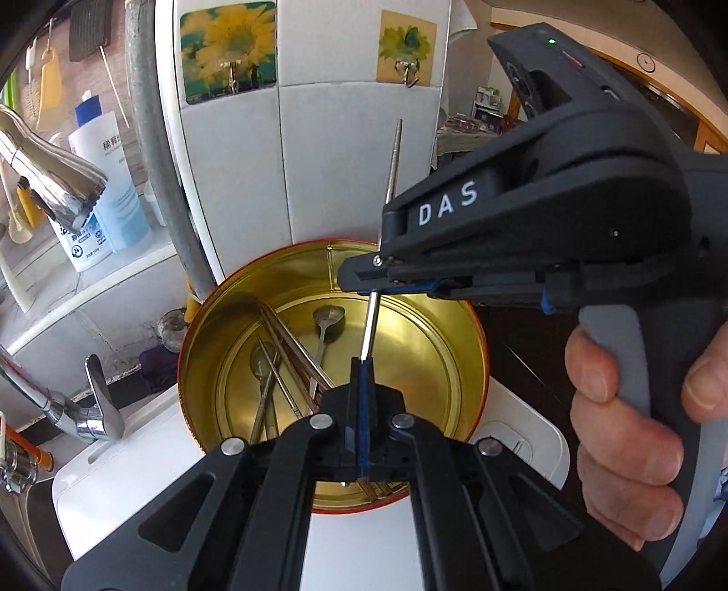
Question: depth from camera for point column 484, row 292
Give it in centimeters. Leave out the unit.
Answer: 10.2

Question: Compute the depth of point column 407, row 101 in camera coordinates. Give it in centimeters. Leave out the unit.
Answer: 25.2

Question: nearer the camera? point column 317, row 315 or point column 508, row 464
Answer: point column 508, row 464

